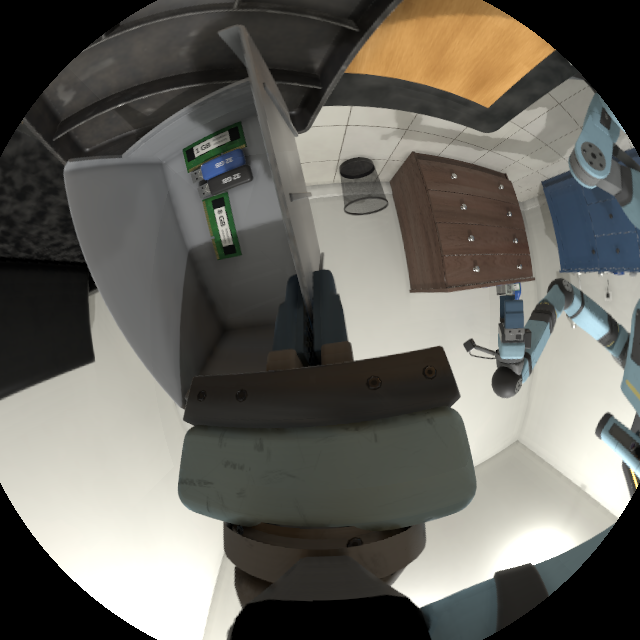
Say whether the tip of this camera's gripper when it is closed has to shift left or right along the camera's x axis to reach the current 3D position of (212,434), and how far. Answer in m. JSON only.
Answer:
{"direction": "left", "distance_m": 0.033}

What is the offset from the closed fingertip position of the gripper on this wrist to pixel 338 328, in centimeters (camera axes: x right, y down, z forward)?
(1.0, 1.8, -4.5)

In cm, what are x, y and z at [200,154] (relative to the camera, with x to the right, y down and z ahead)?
(-11.5, -15.9, 14.2)

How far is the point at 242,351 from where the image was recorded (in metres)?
0.221

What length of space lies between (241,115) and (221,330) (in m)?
0.241

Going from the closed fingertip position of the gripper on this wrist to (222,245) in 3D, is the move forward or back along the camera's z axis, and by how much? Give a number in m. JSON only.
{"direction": "forward", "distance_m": 0.068}

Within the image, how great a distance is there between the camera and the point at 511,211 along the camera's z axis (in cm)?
91.6

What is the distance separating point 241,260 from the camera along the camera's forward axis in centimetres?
21.0

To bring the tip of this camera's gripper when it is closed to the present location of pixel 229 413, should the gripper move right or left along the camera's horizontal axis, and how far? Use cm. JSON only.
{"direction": "left", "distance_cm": 2.7}

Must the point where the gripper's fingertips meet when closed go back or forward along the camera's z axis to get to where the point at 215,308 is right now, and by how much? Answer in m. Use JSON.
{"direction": "forward", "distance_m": 0.113}

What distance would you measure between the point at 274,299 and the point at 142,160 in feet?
0.694

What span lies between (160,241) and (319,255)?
156 millimetres

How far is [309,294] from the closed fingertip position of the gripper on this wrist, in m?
0.034

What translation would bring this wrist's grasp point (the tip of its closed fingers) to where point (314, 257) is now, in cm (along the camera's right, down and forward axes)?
(-0.1, -2.8, 1.2)

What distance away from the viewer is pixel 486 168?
90.6cm

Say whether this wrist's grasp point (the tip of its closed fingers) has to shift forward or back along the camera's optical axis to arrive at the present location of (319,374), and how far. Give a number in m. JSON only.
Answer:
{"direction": "back", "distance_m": 0.064}

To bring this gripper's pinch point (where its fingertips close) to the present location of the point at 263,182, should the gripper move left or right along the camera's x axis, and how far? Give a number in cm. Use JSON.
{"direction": "left", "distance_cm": 4.9}

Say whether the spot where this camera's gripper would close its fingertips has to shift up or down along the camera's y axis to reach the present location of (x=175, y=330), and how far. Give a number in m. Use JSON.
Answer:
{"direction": "down", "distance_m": 0.024}

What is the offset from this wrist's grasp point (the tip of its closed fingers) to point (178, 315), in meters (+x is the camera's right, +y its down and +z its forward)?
(-0.137, 0.010, 0.052)

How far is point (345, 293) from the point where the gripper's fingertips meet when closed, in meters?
1.251
